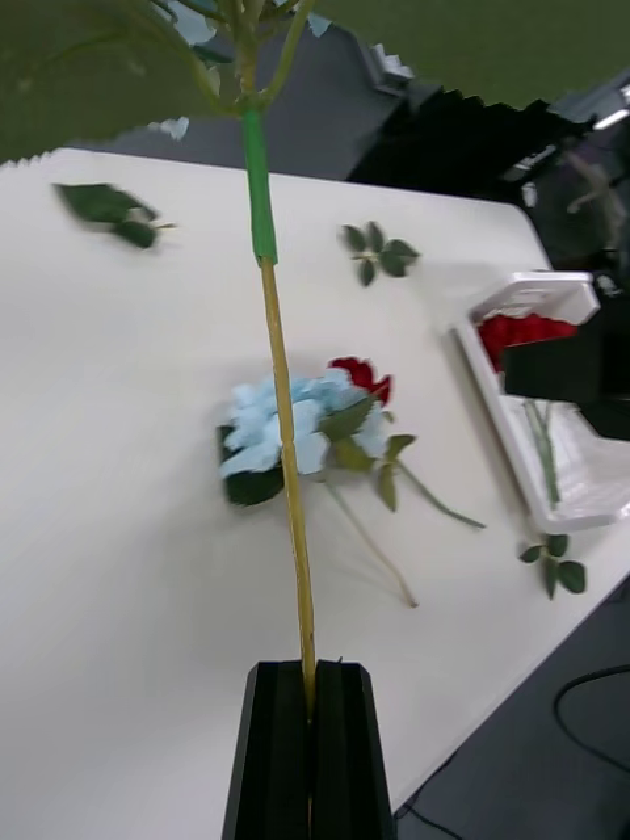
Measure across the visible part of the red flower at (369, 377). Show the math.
Actual size ≈ 6.6 cm
Edge pixels: (342, 359), (390, 392)
Size in pixels = √((390 − 342)² + (392 − 359)²) = 58 px
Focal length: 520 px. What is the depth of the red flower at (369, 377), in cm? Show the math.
Depth = focal length × actual size / size in pixels = 520 × 6.6 / 58 = 59.2 cm
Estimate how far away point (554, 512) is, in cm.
75.7
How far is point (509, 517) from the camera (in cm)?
73.3
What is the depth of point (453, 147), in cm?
137.2
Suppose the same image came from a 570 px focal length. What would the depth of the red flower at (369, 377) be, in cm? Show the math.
Depth = focal length × actual size / size in pixels = 570 × 6.6 / 58 = 64.9 cm
